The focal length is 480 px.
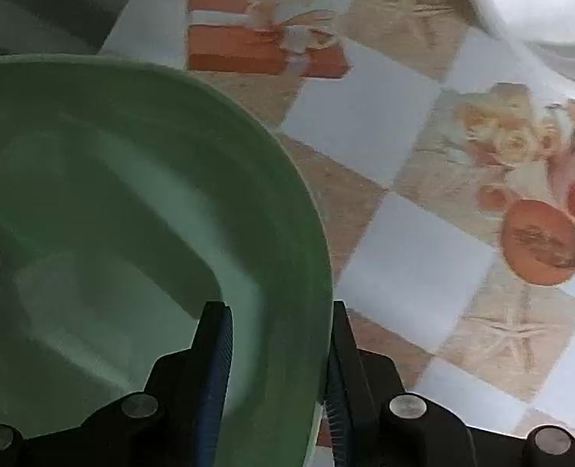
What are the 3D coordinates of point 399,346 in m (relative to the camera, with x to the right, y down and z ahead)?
(0.059, 0.060, 0.241)

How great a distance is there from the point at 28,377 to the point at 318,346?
114 mm

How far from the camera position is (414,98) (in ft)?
0.762

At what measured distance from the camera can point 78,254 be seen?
149mm

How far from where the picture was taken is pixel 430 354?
0.238 m

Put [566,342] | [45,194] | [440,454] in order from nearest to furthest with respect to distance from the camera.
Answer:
[440,454] → [45,194] → [566,342]

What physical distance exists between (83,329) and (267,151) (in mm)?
99

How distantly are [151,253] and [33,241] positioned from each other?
0.044 meters

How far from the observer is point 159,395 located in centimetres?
8.7

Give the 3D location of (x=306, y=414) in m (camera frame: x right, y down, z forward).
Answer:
(0.006, 0.051, 0.126)

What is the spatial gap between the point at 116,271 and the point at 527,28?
23.6 centimetres

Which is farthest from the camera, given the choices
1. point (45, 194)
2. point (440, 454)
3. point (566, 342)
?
point (566, 342)

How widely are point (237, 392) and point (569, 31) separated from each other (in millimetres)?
247

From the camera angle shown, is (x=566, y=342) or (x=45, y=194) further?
(x=566, y=342)

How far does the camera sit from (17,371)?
0.154m

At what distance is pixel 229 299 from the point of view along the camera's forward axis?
147 millimetres

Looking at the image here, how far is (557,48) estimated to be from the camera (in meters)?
0.215

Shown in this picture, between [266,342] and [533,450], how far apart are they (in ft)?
0.301

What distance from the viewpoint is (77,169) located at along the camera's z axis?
0.134 m

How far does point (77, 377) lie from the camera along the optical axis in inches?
6.29

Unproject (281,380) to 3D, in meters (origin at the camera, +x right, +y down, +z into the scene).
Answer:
(-0.002, 0.045, 0.141)

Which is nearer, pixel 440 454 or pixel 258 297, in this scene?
pixel 440 454

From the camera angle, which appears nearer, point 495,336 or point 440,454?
point 440,454
